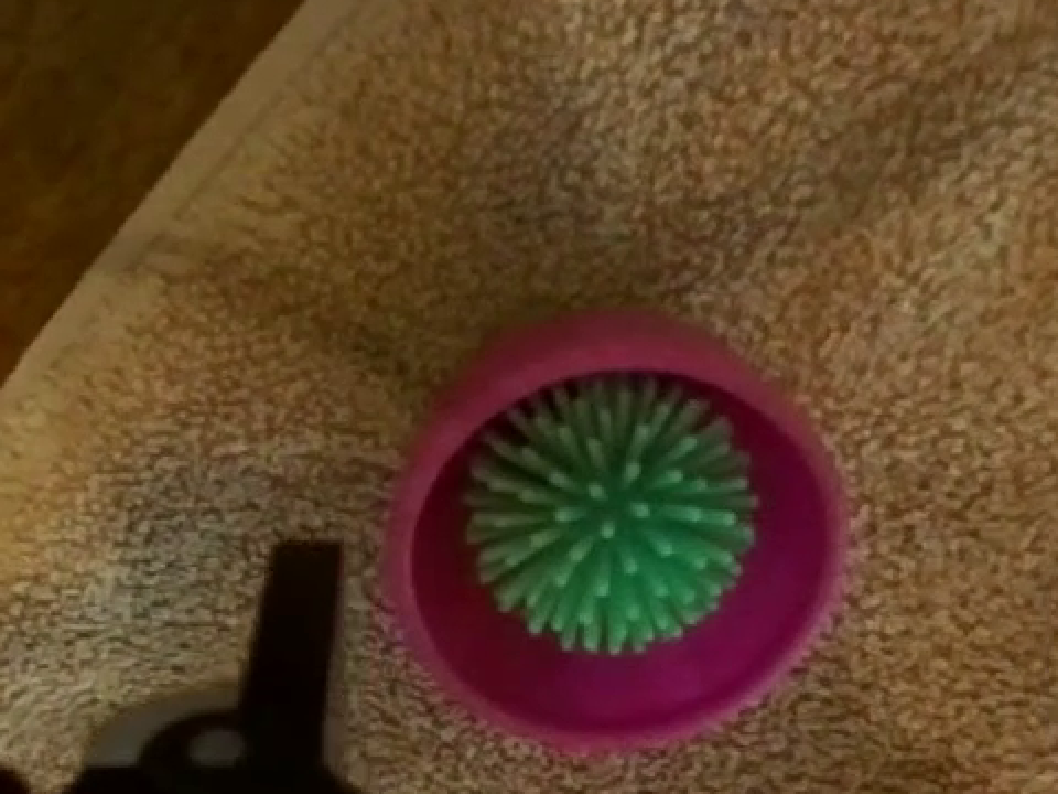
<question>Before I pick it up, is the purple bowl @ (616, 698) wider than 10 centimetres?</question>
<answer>nope</answer>
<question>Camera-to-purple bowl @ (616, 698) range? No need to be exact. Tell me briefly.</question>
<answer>It's about 22 centimetres away.</answer>
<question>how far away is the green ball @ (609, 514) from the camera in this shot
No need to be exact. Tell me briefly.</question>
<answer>That's 20 centimetres.</answer>
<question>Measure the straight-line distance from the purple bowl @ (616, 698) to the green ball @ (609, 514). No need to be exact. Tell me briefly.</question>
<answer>The distance is about 3 centimetres.</answer>
